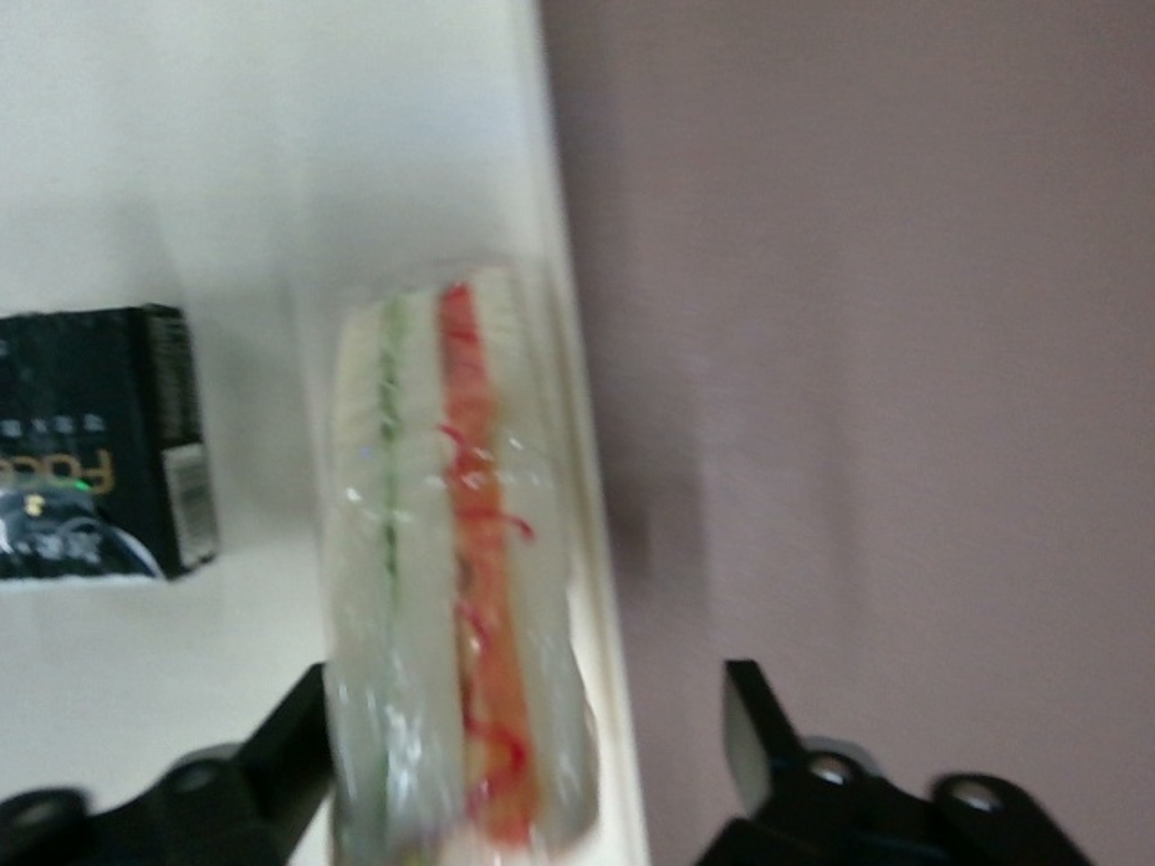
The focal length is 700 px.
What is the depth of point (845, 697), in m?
0.225
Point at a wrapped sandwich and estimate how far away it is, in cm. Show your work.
Location: (452, 578)
Edge pixels: (328, 577), (567, 562)
Size in pixels = sqrt((567 - 328)**2 + (577 - 562)**2) = 239 px
Actual size ~ 4.5 cm
Depth = focal length * actual size / size in pixels = 700 * 4.5 / 239 = 13.2 cm
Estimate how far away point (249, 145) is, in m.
0.196
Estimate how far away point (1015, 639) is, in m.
0.225
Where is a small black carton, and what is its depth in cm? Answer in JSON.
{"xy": [91, 441], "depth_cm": 17.4}
